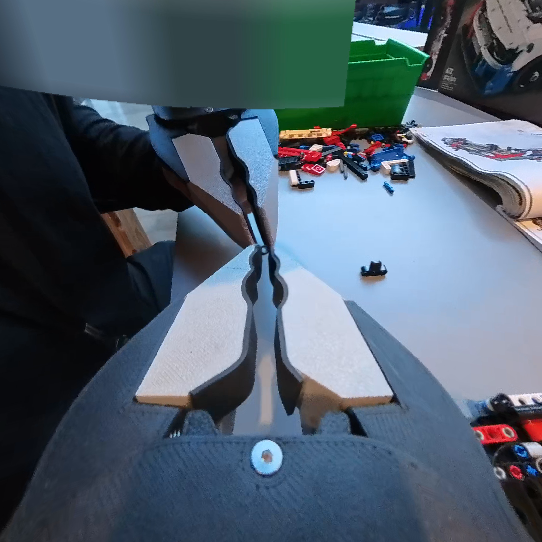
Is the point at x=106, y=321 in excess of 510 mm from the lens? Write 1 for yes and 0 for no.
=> 0
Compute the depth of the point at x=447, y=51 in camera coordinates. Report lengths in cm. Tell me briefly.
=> Relative to the camera, the point at x=447, y=51 sits at a depth of 58 cm.
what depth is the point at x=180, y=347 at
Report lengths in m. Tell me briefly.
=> From the viewpoint of this photo, the point at x=180, y=347 is 0.08 m away.
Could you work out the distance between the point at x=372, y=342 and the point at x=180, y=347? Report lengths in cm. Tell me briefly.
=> Between the point at x=372, y=342 and the point at x=180, y=347, the distance is 6 cm.
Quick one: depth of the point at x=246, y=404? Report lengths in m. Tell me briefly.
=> From where the picture was taken, the point at x=246, y=404 is about 0.18 m away.
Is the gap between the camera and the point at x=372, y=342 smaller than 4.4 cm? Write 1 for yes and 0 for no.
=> 0
